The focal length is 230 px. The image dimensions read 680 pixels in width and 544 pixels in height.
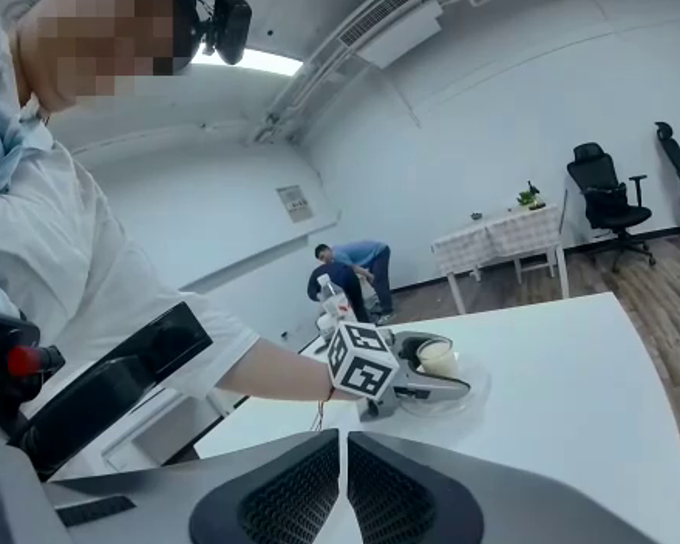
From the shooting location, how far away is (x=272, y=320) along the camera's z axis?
9.065ft

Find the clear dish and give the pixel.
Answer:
(479, 390)

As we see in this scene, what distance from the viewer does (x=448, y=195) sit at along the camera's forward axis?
109.31 inches

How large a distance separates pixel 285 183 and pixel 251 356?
3473 mm

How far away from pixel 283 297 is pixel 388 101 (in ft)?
9.468

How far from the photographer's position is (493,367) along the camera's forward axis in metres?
0.327

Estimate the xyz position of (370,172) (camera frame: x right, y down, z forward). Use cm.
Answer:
(42.2, -143.3, 330.1)

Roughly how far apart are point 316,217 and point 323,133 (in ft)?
4.342

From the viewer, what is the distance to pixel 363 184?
342.3cm

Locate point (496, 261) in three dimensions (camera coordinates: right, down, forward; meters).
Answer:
(1.973, -0.187, 2.665)

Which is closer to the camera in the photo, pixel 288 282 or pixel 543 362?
pixel 543 362

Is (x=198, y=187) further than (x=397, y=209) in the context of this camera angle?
No

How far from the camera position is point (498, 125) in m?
2.157

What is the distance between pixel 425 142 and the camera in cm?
272.2

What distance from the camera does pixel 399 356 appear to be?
329 millimetres

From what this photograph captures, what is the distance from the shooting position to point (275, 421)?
449mm

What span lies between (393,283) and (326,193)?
1.831m

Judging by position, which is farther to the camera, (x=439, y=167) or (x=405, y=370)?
(x=439, y=167)
